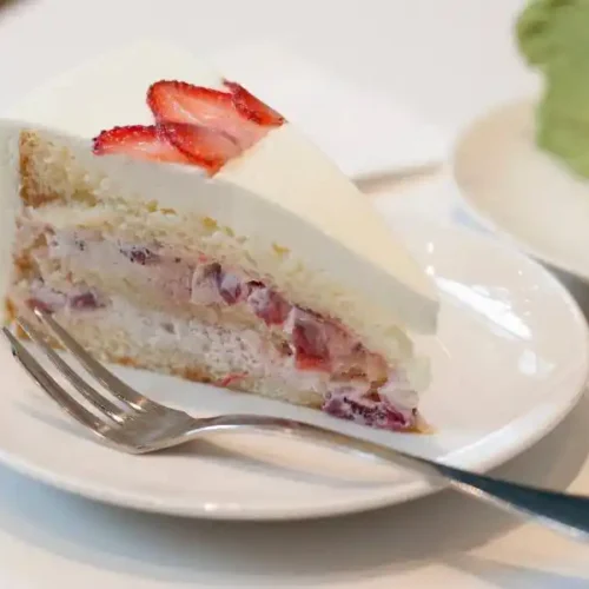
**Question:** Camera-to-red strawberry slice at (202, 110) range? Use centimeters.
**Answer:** The camera is 36.8 cm from the red strawberry slice at (202, 110).

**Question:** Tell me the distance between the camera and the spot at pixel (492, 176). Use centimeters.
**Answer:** It's roughly 45.5 cm from the lens.

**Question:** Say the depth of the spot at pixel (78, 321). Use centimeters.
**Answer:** 38.3 cm or so.

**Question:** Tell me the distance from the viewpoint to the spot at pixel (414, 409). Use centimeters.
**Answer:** About 33.7 cm from the camera.

